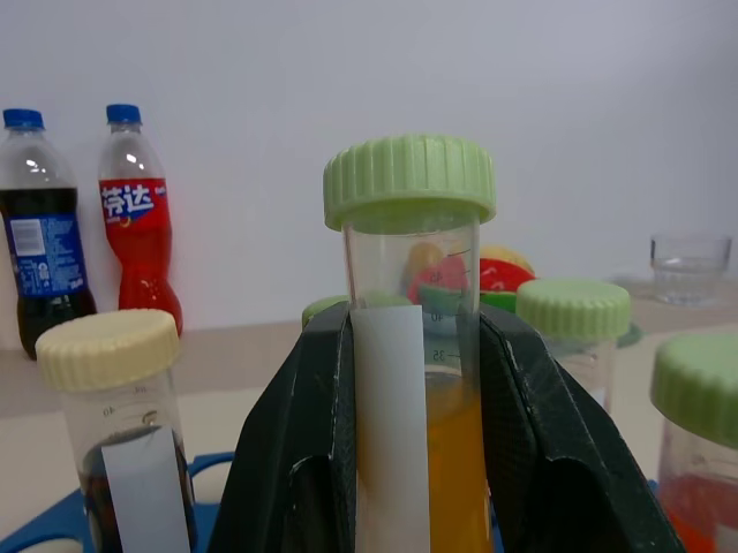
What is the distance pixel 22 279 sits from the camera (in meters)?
0.435

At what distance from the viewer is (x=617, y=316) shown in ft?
0.460

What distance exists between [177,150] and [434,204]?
0.481 m

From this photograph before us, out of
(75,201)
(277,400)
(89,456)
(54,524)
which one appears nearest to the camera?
(277,400)

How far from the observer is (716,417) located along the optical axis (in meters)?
0.093

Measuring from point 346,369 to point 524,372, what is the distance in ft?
0.093

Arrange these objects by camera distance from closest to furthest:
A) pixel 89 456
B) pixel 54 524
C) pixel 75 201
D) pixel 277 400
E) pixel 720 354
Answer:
pixel 277 400
pixel 720 354
pixel 89 456
pixel 54 524
pixel 75 201

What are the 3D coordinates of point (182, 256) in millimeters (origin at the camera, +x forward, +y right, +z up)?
(511, -210, 25)

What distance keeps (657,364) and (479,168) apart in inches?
2.72

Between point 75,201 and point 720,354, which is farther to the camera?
point 75,201

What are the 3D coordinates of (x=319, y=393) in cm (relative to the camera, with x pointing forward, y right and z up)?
(6.7, -0.7, -1.7)

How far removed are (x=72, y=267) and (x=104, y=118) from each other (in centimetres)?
15.7

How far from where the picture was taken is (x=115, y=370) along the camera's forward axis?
0.394 feet

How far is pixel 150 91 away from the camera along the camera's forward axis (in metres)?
0.471

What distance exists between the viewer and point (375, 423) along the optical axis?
3.12 inches

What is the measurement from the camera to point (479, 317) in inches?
3.50

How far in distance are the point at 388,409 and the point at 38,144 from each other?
0.512 meters

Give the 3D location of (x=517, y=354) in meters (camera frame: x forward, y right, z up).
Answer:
(0.074, 0.024, -0.012)

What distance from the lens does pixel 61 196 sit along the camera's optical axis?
0.441 meters

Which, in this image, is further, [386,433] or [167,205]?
[167,205]

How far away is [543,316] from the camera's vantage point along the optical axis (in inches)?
5.78

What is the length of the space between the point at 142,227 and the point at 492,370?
45.8 cm

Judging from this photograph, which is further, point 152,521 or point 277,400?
point 152,521
